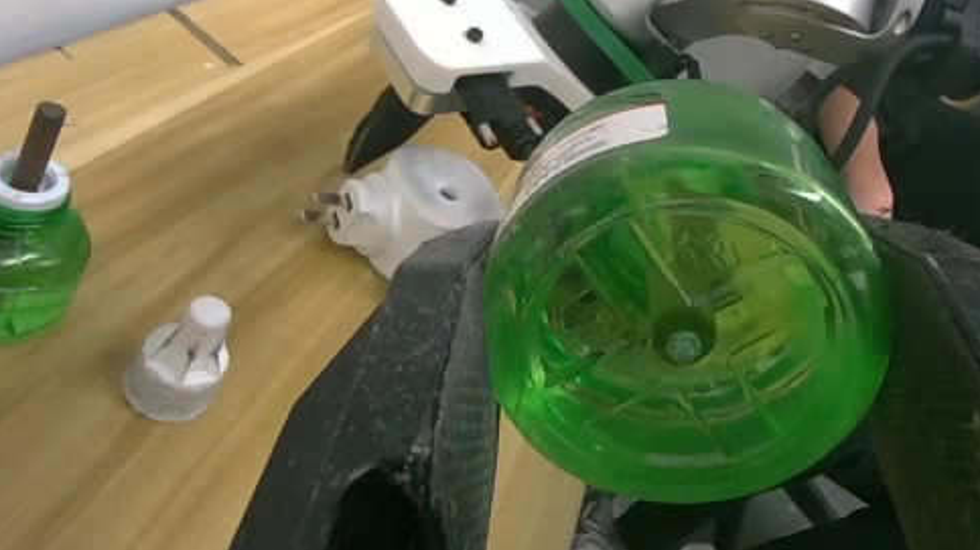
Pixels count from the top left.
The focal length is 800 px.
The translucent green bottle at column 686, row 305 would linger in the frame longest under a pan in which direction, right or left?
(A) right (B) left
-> A
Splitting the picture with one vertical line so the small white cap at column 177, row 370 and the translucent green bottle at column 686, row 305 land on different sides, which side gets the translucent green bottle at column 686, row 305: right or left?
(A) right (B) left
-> A
